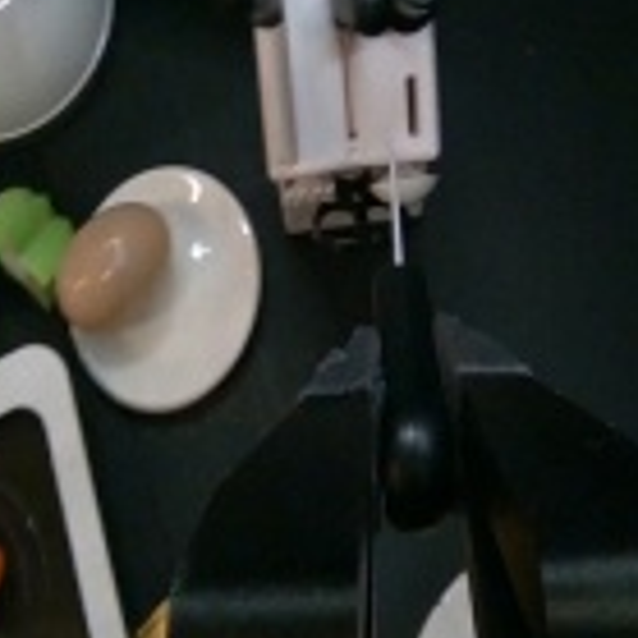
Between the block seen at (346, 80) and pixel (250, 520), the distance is 8.1 inches.
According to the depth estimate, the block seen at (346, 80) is 10.7 inches from the camera.
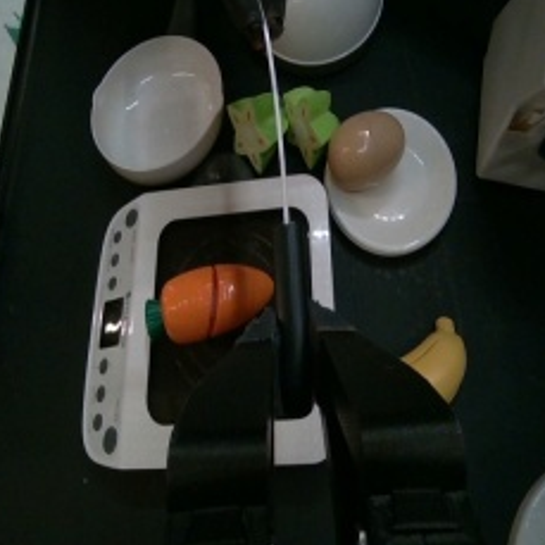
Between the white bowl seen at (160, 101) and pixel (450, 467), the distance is 13.0 inches.
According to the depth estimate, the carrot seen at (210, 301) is 8.7 inches from the camera.
